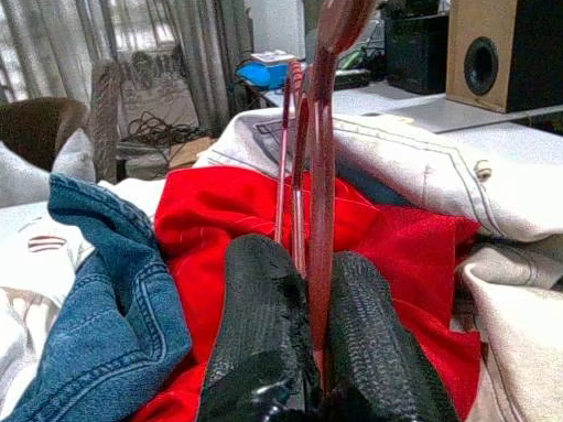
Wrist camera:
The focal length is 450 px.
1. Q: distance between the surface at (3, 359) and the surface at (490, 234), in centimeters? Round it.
28 centimetres.
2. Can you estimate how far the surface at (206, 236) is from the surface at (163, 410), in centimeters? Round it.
11 centimetres.
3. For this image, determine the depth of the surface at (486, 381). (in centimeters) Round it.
23 centimetres.
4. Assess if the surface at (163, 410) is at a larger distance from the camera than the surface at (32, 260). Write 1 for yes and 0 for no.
0
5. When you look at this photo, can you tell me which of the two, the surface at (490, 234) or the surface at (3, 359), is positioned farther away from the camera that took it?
The surface at (490, 234).
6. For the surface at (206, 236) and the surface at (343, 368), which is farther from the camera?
The surface at (206, 236).
